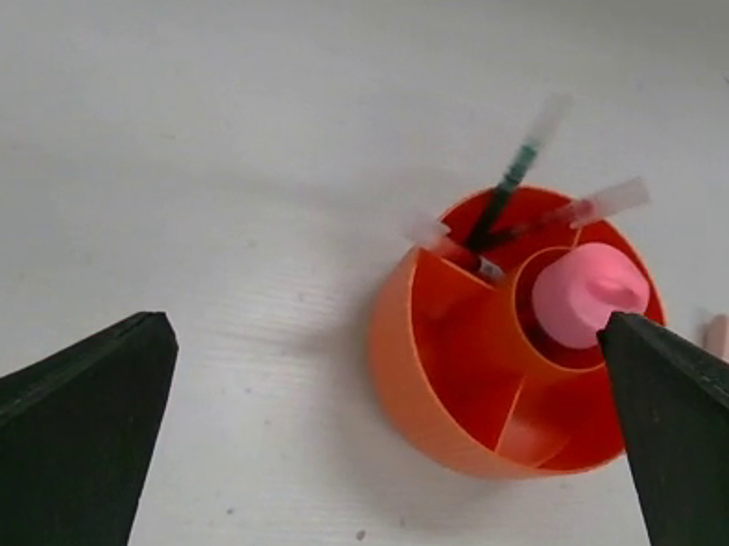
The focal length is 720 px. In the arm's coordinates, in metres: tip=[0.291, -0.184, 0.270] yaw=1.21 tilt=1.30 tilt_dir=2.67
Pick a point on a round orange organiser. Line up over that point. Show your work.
Round orange organiser: pixel (495, 408)
Spot straight below the gripper: (234, 461)
Offset right in the picture ≈ 0.112 m
Offset up in the picture ≈ 0.020 m
Picture right, in the arm's axes = (cos(yaw), sin(yaw)) = (cos(1.21), sin(1.21)) = (0.353, 0.936)
Picture up, in the arm's axes = (-sin(yaw), cos(yaw)) = (-0.936, 0.353)
Move = offset right · picture right + offset up · picture up = 0.112 · (0.353, 0.936) + 0.020 · (-0.936, 0.353) = (0.021, 0.112) m
Target = tip + move = (0.291, -0.184) + (0.021, 0.112) = (0.312, -0.072) m
Length of the move = √(0.021² + 0.112²) = 0.114 m
Lined up before the move (within 0.02 m)? 0.114 ≥ 0.02, so no
